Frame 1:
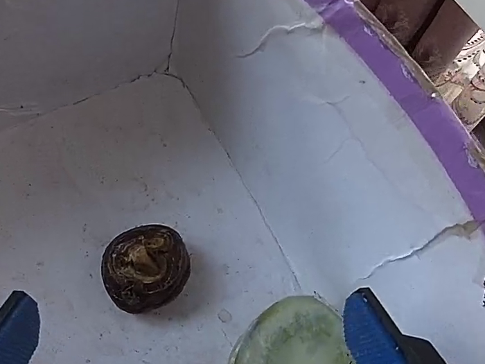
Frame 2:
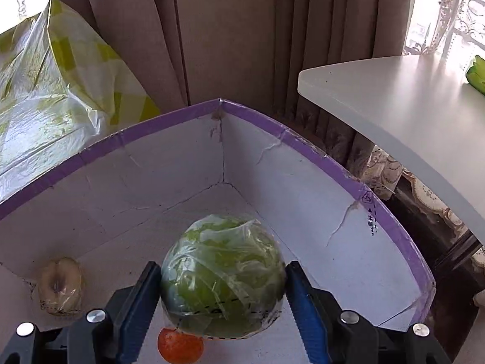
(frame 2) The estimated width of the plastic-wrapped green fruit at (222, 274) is 5.4cm.
